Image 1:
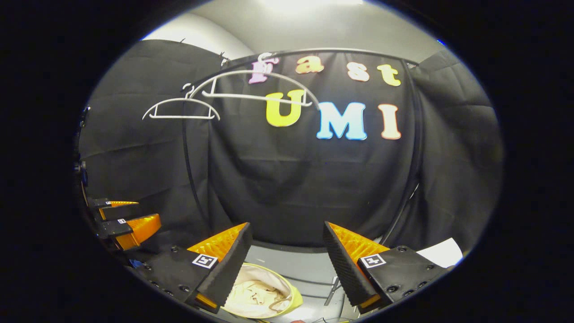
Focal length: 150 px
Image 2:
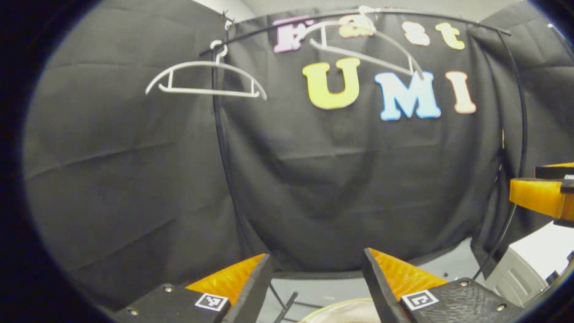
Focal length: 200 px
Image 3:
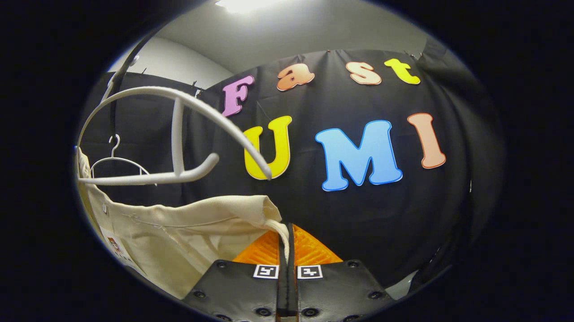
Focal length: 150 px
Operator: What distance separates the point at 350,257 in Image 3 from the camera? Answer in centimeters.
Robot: About 43.9 cm from the camera.
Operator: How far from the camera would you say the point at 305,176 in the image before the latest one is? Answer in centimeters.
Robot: Somewhere near 109.8 cm.
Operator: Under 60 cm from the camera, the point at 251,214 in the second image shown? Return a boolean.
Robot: false
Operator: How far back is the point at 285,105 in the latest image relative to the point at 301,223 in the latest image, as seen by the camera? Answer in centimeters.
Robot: Close to 13.3 cm.
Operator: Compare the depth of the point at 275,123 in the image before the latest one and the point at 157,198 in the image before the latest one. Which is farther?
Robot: The point at 275,123 in the image before the latest one sits farther back.
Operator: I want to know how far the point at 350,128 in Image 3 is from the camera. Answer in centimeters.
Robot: It's about 54.8 cm away.
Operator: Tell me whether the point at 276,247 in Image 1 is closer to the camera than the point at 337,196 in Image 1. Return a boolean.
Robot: false
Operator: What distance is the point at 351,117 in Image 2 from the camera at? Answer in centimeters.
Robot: Somewhere near 101.8 cm.
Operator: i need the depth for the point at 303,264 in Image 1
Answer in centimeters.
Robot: Approximately 84.1 cm.
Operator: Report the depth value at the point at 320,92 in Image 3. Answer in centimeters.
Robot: That's 61.2 cm.
